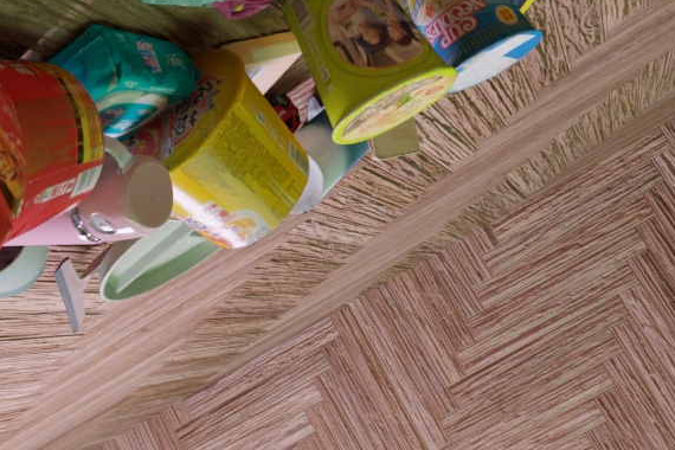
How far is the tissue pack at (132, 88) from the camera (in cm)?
81.3
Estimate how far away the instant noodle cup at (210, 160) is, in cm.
87.1
